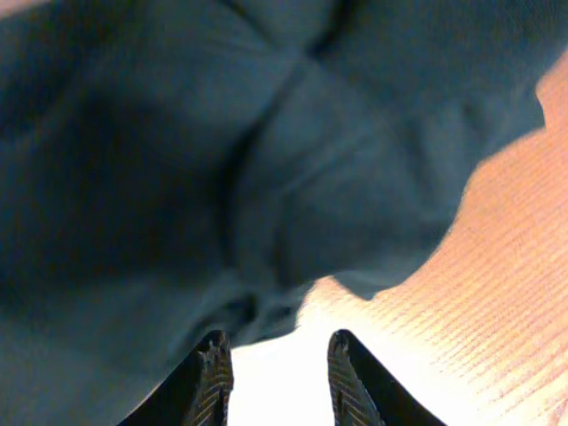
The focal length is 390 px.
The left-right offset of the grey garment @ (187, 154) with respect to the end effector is 4.9 cm left.
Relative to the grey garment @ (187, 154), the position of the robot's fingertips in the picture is lower.
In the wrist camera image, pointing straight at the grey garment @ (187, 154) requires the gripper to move up.
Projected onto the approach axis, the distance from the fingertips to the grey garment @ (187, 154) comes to 12.5 cm.
